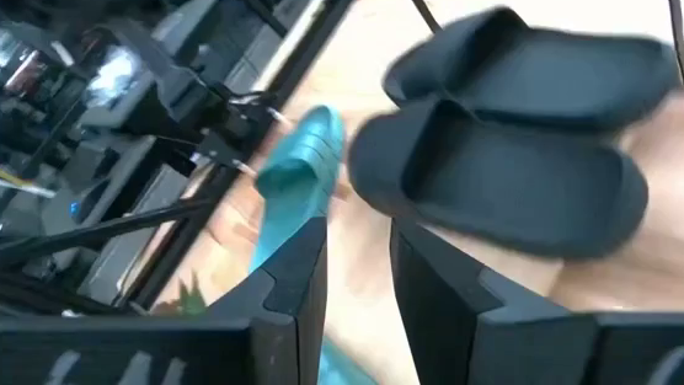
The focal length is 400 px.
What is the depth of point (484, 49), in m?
0.322
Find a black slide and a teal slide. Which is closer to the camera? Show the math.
Black slide: pixel (536, 190), depth ≈ 24.6 cm
Teal slide: pixel (297, 177), depth ≈ 49.4 cm
Depths: 24.6 < 49.4
Closer to the camera: black slide
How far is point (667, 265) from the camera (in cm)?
24.0
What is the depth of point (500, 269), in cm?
25.9
